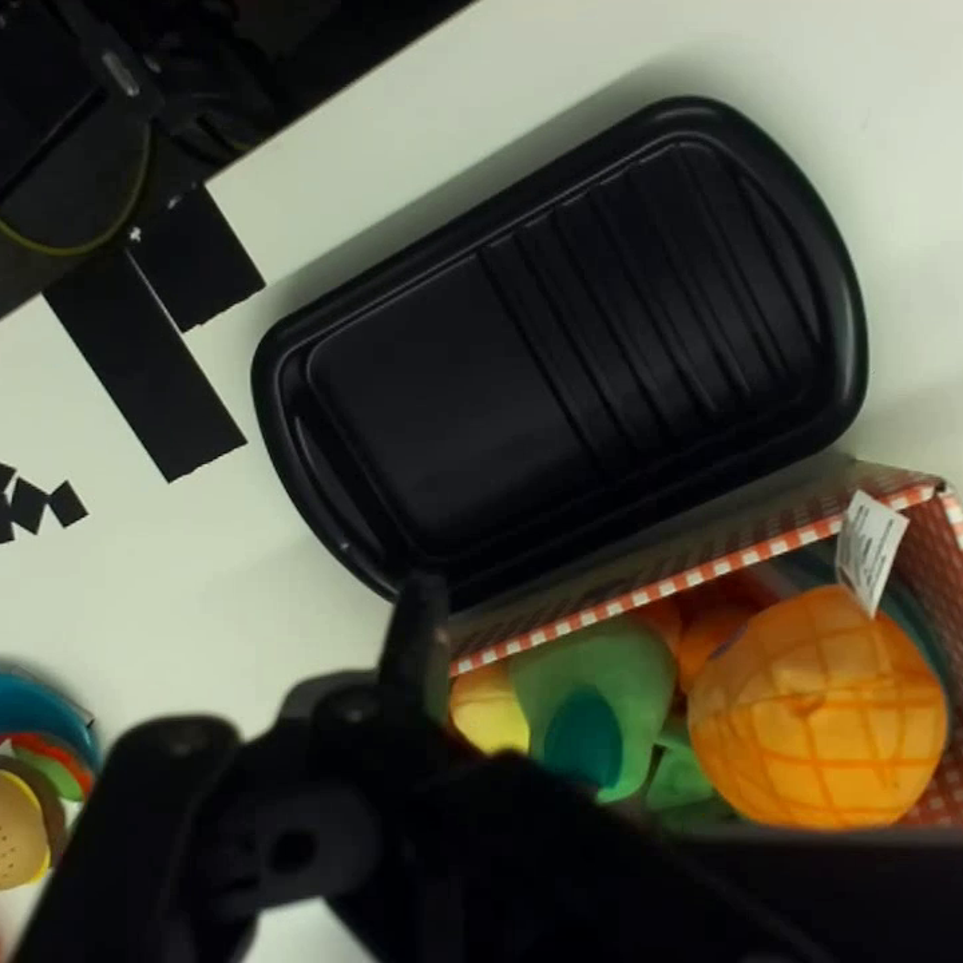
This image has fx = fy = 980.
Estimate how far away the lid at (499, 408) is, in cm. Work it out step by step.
Real size ≈ 25.6 cm
Edges: (304, 517), (833, 223)
Apparent size = √((833 - 304)² + (517 - 223)²) = 605 px
Distance from the camera = focal length · real size / apparent size = 980 · 25.6 / 605 = 41.5 cm
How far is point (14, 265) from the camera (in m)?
1.369
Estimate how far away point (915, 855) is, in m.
0.094
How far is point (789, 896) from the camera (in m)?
0.087
